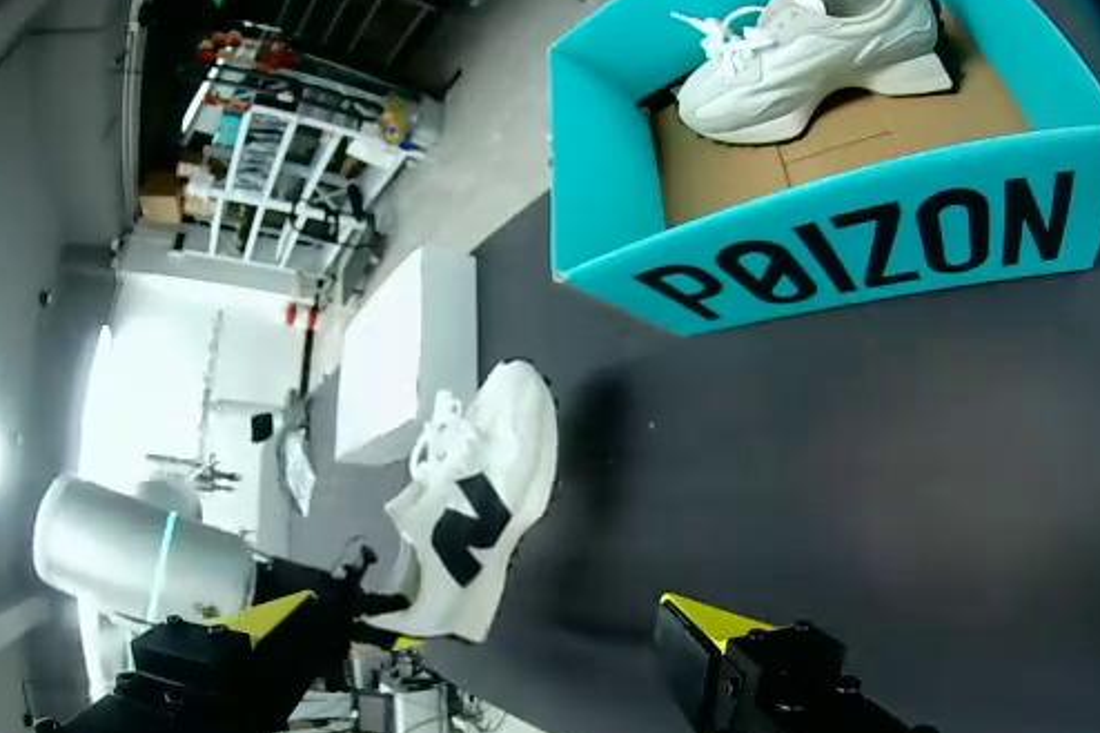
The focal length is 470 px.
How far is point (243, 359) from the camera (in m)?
4.380
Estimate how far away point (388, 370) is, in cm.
72.9
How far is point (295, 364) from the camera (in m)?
4.698
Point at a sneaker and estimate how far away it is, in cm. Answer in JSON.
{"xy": [484, 457], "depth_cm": 42.4}
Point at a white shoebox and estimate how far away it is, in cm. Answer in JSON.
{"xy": [410, 344], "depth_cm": 66.2}
